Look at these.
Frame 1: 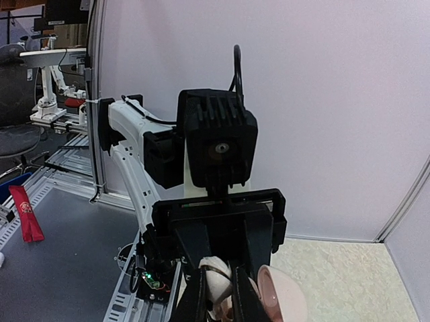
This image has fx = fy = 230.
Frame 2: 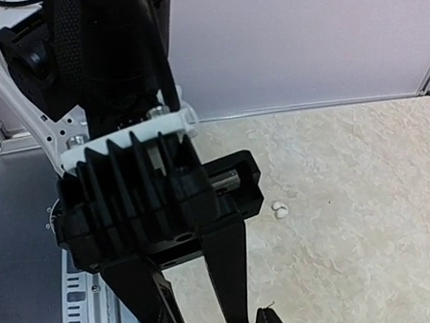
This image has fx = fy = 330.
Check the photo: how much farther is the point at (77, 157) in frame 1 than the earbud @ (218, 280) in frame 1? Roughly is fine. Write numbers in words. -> seventy centimetres
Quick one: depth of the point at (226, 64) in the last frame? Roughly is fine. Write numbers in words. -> fifty-eight centimetres
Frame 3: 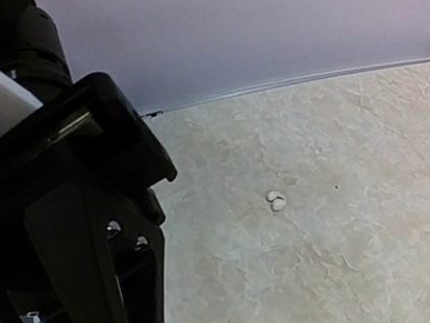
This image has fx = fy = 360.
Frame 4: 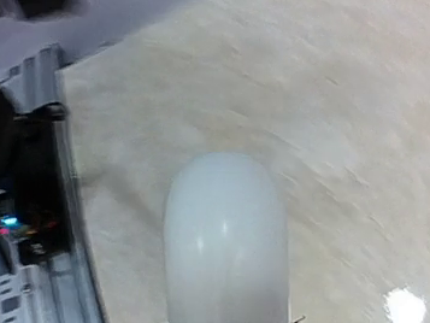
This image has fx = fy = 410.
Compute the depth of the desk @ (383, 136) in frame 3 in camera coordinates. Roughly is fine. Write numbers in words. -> fifty-one centimetres
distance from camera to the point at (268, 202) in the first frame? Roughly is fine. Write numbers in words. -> seventeen centimetres
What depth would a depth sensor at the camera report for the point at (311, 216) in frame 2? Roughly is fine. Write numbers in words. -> fifty centimetres
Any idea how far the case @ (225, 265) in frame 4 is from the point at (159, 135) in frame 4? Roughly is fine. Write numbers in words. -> thirty-seven centimetres
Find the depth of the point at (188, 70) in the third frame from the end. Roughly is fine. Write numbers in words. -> fifty-seven centimetres
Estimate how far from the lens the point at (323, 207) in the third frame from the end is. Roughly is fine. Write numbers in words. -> fifty-one centimetres
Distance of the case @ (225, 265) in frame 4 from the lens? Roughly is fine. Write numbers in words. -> six centimetres
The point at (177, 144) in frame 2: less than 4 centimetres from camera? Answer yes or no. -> no
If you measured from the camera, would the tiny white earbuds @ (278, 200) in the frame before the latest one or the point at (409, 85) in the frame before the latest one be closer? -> the tiny white earbuds @ (278, 200) in the frame before the latest one
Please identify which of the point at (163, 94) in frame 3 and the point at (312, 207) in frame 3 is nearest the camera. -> the point at (312, 207) in frame 3
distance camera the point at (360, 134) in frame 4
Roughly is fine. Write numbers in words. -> thirty-seven centimetres
